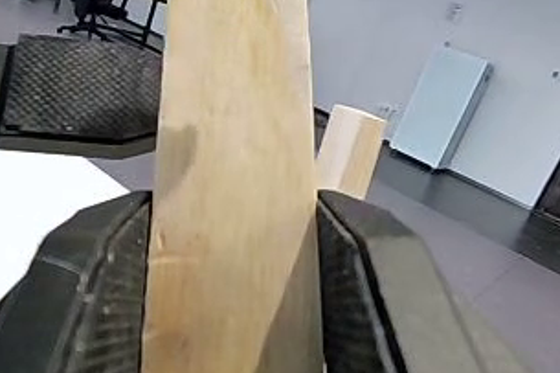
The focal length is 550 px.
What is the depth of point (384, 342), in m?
0.06
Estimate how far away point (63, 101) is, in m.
0.12
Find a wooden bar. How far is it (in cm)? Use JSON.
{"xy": [237, 22], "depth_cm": 10.6}
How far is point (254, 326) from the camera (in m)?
0.09
